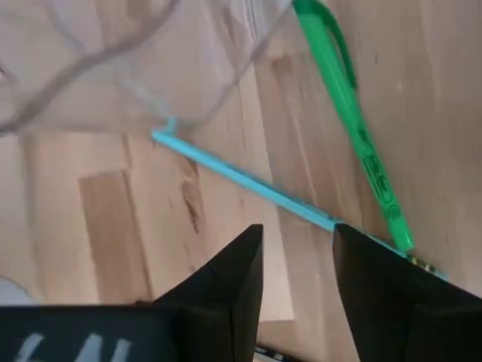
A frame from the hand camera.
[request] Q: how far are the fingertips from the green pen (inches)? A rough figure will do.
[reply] 5
